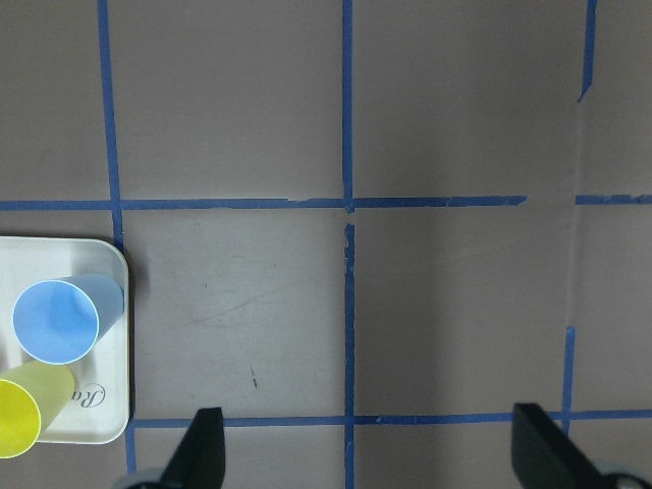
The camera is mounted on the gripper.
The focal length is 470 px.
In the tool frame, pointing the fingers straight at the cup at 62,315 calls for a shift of 28.2 cm left and 4.7 cm down.
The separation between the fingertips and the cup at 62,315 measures 42.0 cm.
